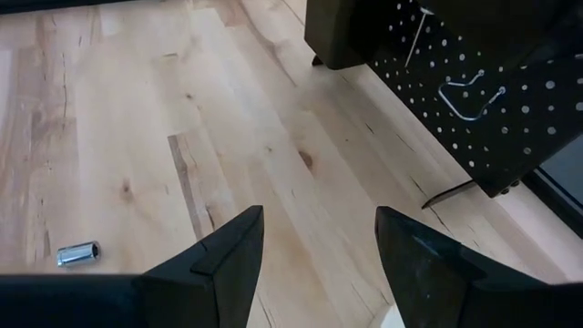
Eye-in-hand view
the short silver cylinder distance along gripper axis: 0.10 m.
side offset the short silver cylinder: Left by 0.18 m.
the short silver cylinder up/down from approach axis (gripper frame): Down by 0.10 m.
